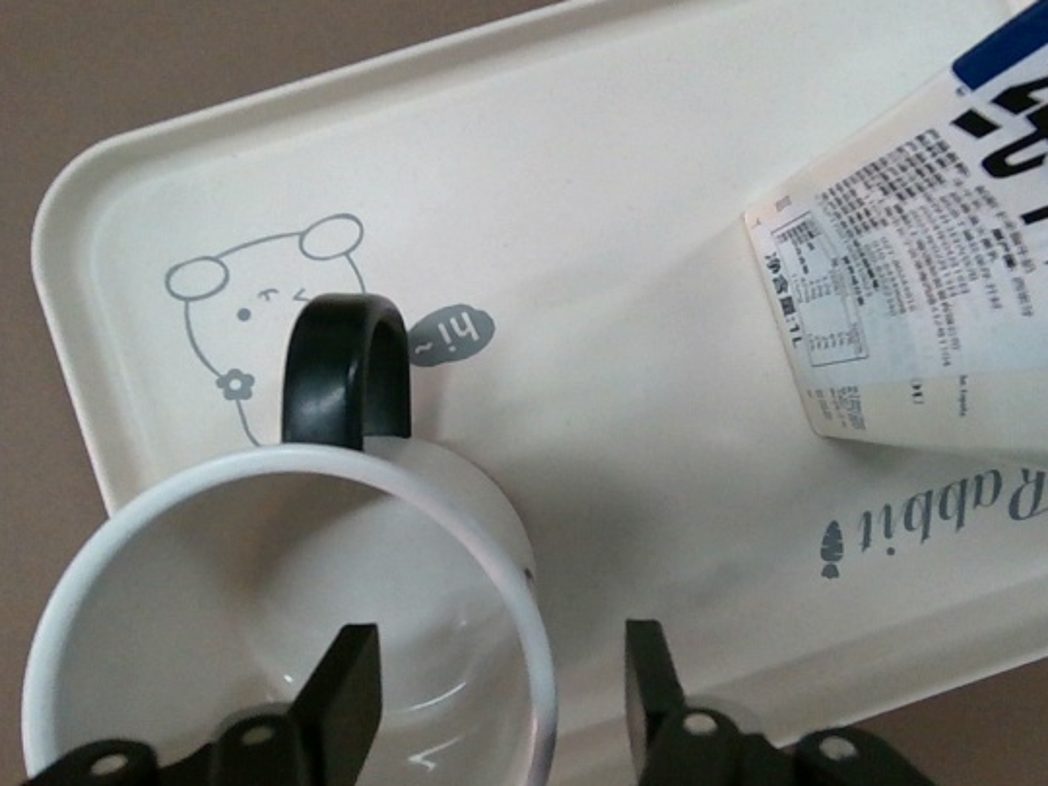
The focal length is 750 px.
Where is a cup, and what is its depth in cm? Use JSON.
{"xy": [200, 606], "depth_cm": 18.1}
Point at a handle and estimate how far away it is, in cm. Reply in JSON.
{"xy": [346, 363], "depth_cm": 14.9}
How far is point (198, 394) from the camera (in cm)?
21.9
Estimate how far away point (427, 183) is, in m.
0.22
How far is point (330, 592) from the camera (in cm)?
21.9
